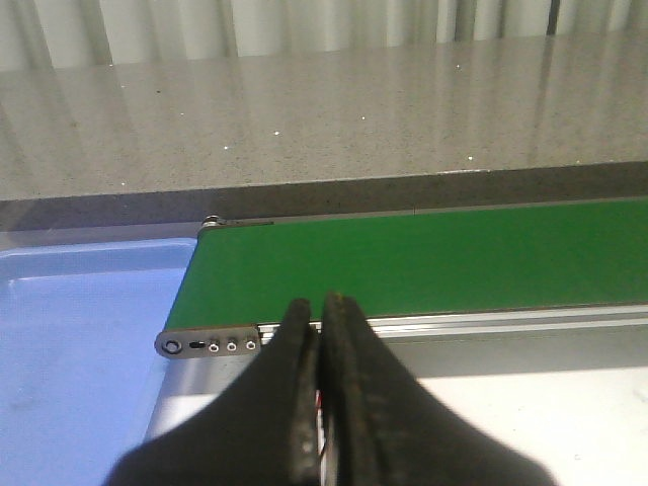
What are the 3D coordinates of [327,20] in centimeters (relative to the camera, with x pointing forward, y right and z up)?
(106.8, 0.6, 42.7)

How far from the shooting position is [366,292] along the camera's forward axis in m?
0.414

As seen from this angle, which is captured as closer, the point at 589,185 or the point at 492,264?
the point at 492,264

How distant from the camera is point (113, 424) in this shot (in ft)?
1.308

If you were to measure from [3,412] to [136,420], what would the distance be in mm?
133

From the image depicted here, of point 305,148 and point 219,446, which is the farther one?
point 305,148

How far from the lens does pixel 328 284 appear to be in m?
0.427

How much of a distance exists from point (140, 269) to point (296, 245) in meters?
0.214

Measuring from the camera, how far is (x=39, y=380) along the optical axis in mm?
446

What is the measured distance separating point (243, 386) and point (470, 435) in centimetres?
3.4

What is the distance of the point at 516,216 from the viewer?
494 millimetres

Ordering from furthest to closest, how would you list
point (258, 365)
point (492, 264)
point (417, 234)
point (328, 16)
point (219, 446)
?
point (328, 16), point (417, 234), point (492, 264), point (258, 365), point (219, 446)

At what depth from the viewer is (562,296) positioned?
0.392 metres

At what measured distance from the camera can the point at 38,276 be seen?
1.910ft

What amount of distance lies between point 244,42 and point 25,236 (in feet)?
2.261

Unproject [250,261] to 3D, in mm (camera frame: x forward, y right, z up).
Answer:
(464, -69, -39)

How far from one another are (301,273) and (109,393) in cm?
19.1

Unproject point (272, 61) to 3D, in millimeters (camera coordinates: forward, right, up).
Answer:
(1059, -111, 339)

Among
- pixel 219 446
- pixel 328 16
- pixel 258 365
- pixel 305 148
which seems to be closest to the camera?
pixel 219 446

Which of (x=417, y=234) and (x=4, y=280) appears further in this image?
(x=4, y=280)

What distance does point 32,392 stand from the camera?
1.424ft

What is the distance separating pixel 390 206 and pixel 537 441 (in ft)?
0.903

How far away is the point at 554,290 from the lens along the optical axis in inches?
15.68
